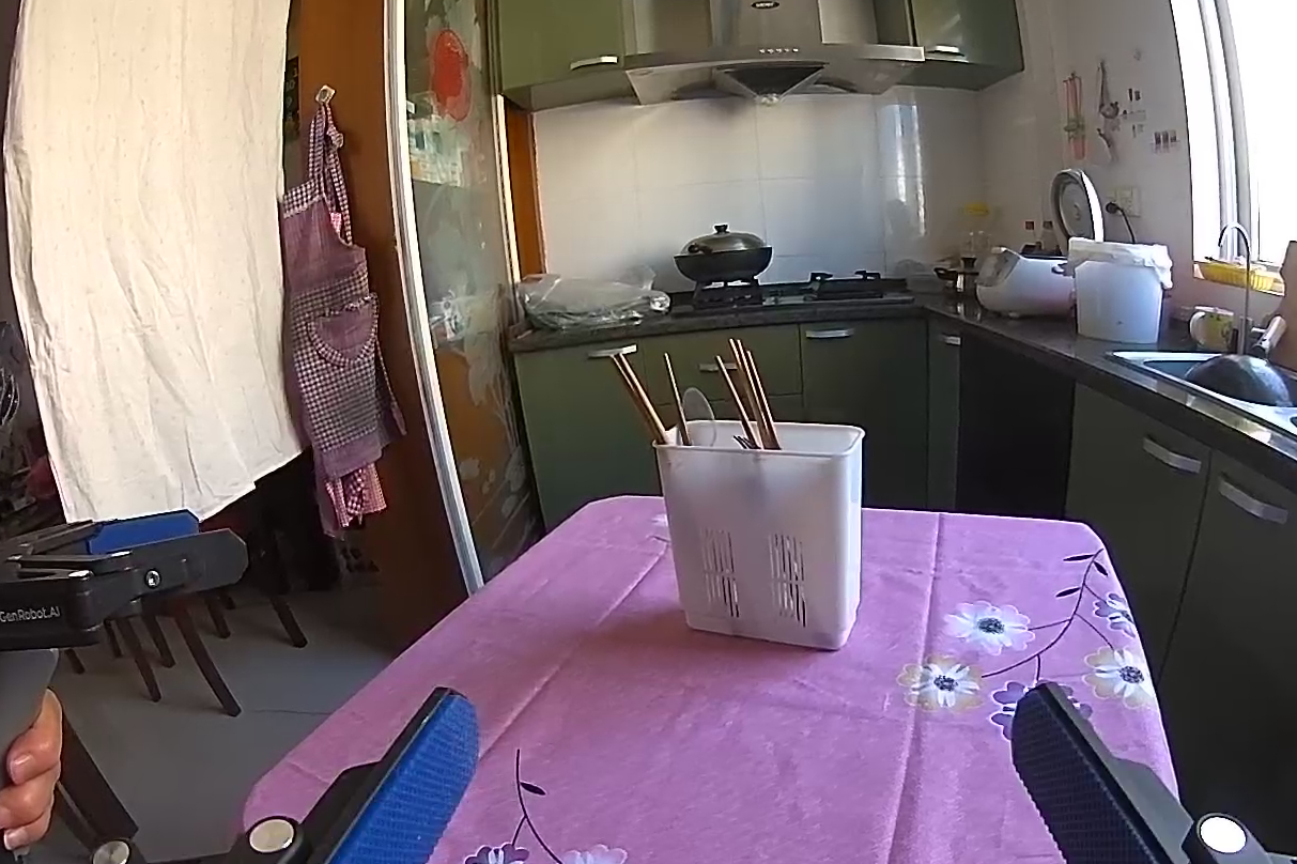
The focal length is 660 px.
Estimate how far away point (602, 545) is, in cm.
69.1
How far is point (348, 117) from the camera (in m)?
1.124
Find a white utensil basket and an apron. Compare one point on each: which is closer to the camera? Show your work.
White utensil basket: pixel (762, 527), depth ~ 46.0 cm
Apron: pixel (335, 372), depth ~ 126.9 cm
Comparison: 46.0 < 126.9
Closer to the camera: white utensil basket
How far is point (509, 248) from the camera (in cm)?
195.2
